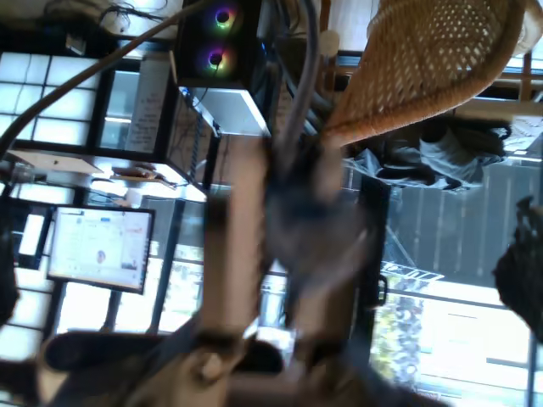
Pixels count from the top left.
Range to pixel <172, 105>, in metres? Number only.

1.890

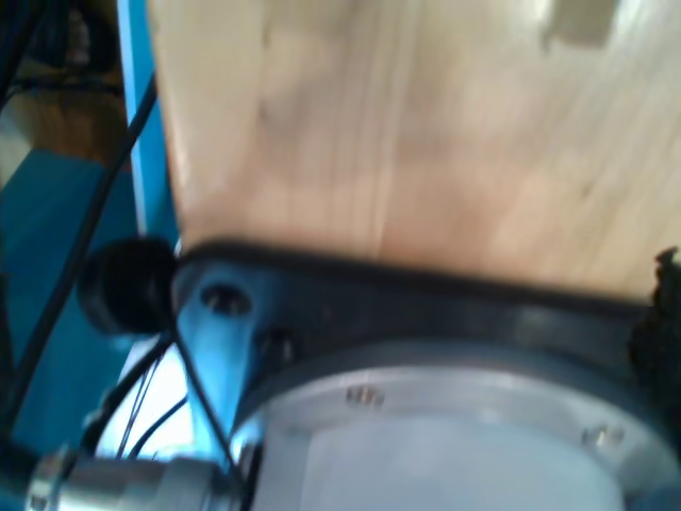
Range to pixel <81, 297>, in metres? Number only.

0.150

